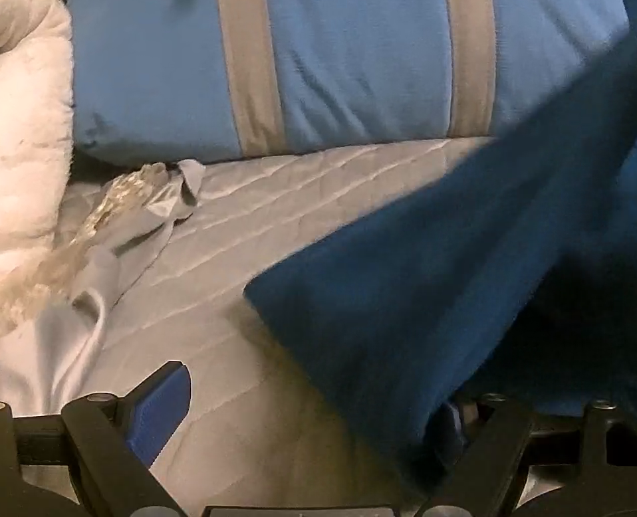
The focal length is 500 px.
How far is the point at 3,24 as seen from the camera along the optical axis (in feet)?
1.01

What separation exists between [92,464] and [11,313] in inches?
10.83

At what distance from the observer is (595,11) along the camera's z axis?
385 millimetres

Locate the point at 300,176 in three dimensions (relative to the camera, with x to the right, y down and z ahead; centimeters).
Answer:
(-1.6, -7.4, 43.8)

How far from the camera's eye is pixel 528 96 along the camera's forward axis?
419 millimetres

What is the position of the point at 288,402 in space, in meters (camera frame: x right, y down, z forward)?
(-0.014, 0.068, 0.225)

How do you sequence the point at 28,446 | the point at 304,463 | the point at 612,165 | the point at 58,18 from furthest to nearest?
the point at 58,18
the point at 304,463
the point at 612,165
the point at 28,446

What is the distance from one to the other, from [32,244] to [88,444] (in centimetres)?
31.1

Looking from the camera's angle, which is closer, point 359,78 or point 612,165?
point 612,165

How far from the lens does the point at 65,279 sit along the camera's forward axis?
1.003 feet

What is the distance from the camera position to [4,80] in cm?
32.1

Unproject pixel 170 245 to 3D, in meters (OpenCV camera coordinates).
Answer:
(-0.116, -0.010, 0.373)

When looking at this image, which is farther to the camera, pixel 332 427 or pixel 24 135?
pixel 24 135

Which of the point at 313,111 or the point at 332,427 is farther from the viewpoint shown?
the point at 313,111

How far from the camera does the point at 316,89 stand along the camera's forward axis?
16.60 inches

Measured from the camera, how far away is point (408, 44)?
1.321 ft

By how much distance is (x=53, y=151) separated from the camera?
354 millimetres

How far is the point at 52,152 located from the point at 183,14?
0.17m

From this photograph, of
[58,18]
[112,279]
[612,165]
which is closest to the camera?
[612,165]

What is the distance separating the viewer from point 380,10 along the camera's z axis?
0.39m

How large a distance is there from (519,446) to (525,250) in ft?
0.18

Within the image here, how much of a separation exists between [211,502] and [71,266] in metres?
0.21

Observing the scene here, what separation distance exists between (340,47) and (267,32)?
0.214 feet
